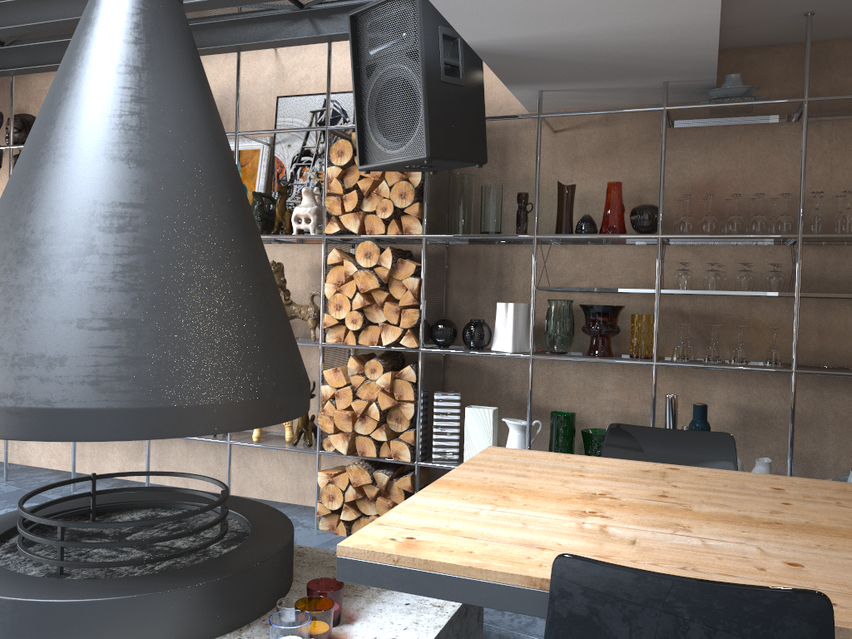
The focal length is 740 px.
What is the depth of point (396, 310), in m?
3.841
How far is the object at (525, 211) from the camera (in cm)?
362.1
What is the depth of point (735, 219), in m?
3.241
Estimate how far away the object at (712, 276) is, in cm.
333.5
